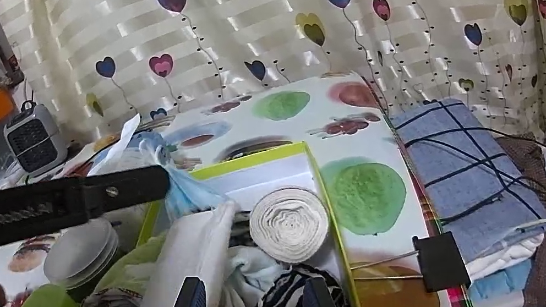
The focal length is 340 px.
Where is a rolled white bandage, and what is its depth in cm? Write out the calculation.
Location: (291, 226)
Edges: (261, 198), (319, 249)
Size in pixels = √((319 − 261)² + (249 − 198)²) = 77 px
Physical size ≈ 4.3 cm
Distance from the camera = focal length × physical size / size in pixels = 340 × 4.3 / 77 = 19.0 cm
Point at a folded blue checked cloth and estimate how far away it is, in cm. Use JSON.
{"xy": [468, 174], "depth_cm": 49.4}
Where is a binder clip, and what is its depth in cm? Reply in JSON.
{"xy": [443, 255], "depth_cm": 20.5}
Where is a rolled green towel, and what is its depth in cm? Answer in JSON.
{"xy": [137, 262], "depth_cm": 21.4}
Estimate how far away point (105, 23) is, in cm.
58.6
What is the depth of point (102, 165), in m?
0.301
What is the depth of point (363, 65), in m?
0.593
